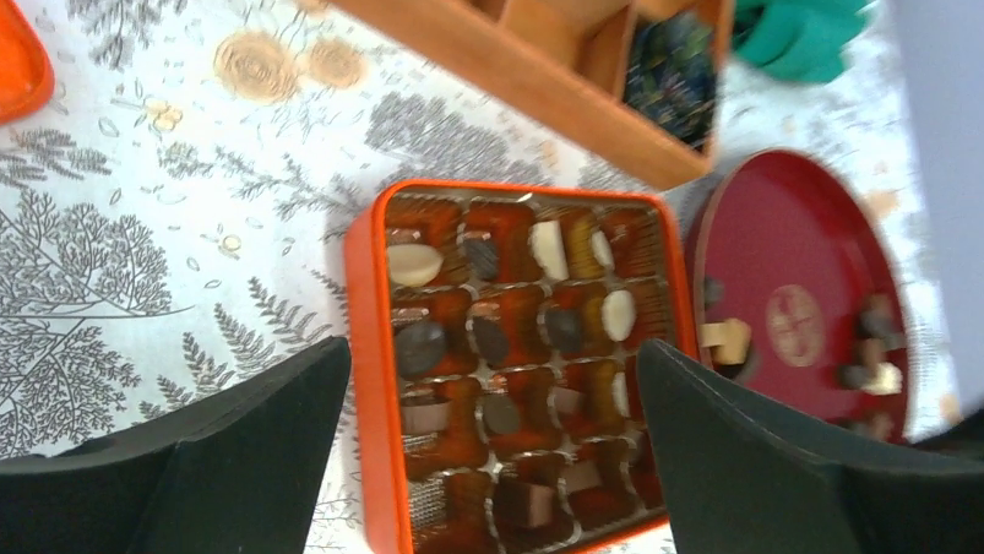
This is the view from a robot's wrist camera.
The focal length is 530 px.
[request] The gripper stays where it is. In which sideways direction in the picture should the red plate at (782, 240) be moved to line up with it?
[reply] left
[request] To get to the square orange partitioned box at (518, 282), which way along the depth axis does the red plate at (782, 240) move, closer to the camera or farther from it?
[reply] closer
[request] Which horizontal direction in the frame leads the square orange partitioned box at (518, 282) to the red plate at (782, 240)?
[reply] right
